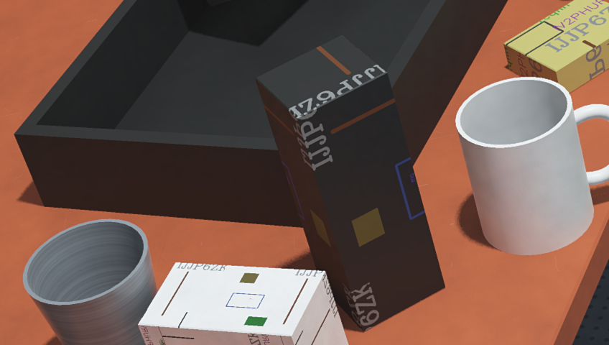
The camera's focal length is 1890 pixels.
Looking at point (x=606, y=302) and the box at (x=352, y=180), the camera sits closer to the box at (x=352, y=180).
Point (x=153, y=115) lies at roughly 1.61 meters from the camera.
From the lens, point (x=94, y=10) is about 1.79 meters away.
The segment joining point (x=94, y=10) and the box at (x=352, y=180) has a length of 0.60 meters.
From the lens, point (x=430, y=29) is about 1.48 meters away.
Judging by eye, point (x=364, y=288) is 1.31 meters from the camera.
From the viewpoint of this photo, point (x=67, y=320) is 1.28 meters away.
